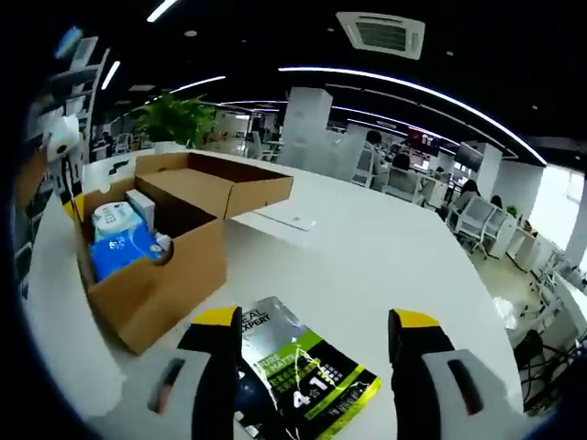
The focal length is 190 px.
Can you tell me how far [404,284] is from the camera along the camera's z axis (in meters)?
0.28

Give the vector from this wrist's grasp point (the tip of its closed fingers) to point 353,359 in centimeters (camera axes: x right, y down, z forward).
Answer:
(3.6, 8.5, 3.0)

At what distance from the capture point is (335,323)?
0.20m

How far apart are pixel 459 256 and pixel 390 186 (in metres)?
1.88

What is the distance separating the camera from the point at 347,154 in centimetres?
95.8

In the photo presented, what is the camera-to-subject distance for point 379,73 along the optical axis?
95.43 inches

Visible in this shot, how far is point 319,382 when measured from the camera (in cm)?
12.7

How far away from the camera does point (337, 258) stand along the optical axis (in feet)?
1.07

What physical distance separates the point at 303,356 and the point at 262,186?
19.5cm

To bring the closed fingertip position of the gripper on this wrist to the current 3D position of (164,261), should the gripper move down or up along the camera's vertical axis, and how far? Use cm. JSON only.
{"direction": "up", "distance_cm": 2.3}

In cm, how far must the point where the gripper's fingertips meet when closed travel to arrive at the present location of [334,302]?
11.5

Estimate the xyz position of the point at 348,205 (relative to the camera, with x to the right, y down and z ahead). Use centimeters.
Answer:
(12.6, -5.3, 59.2)

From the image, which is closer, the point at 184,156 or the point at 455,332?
the point at 455,332

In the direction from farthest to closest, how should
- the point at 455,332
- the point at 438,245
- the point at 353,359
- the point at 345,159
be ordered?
the point at 345,159, the point at 438,245, the point at 455,332, the point at 353,359

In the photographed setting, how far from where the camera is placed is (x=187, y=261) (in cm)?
15.3

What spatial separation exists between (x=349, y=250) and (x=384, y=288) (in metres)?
0.10

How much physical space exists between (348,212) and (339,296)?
0.33m

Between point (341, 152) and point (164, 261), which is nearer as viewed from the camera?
point (164, 261)

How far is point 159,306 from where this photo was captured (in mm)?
124

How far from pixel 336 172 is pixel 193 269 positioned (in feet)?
3.02

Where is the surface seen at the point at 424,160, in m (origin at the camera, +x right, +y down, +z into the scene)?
(1.841, -0.982, 2.550)

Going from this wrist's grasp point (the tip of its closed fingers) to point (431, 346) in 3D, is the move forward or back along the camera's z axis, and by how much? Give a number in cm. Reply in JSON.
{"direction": "back", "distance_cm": 7.0}

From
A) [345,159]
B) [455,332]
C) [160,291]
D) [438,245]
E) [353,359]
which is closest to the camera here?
[160,291]

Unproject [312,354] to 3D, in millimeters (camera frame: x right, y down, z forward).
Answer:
(4, 126, 155)

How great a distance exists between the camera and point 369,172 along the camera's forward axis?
2272 millimetres

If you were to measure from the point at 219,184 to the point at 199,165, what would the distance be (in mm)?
139

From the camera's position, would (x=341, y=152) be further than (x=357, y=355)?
Yes
